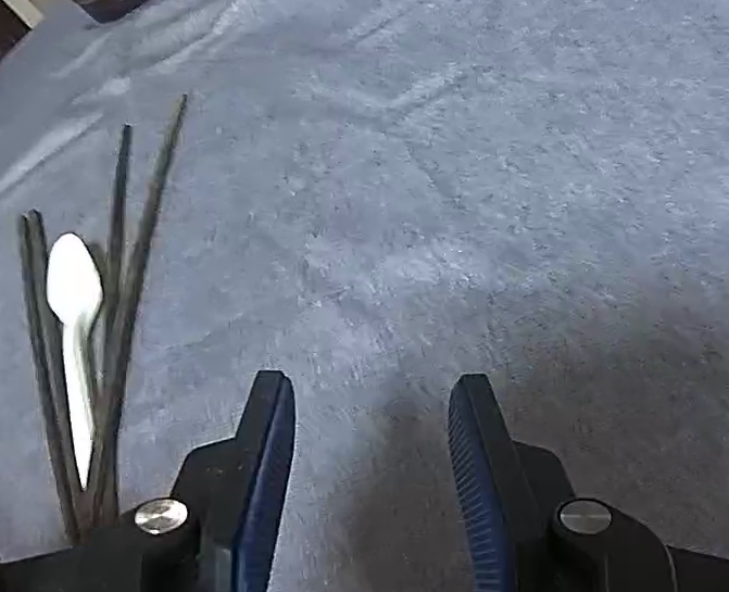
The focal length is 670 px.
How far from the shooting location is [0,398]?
30.5 centimetres

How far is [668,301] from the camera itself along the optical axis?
16.8cm

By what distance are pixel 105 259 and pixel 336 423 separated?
0.563ft

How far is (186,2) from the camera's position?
43.4 cm

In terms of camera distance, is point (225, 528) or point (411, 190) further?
point (411, 190)

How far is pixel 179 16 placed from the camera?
0.428 meters

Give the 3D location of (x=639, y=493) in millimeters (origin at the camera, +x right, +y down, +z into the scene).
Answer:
(66, 50, 148)

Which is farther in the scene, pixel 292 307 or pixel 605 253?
pixel 292 307

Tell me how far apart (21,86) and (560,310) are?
0.563m

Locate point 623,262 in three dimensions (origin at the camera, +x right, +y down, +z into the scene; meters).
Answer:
(0.074, -0.008, 0.180)

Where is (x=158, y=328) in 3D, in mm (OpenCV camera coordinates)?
(-85, 15, 267)

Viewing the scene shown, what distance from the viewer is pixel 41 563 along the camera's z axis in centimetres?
7.9

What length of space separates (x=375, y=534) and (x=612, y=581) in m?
0.116

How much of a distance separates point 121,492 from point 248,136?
6.68 inches

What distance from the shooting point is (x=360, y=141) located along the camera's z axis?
0.262 m

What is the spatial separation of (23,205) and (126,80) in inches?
4.34

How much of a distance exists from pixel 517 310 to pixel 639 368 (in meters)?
0.042

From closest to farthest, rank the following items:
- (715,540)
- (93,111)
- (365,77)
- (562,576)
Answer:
(562,576) < (715,540) < (365,77) < (93,111)

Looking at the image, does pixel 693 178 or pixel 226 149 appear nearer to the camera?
pixel 693 178

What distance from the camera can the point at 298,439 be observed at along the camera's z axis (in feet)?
0.680

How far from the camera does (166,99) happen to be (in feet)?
1.204

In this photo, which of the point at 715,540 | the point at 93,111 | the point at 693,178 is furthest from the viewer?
the point at 93,111

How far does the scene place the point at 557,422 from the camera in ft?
0.553
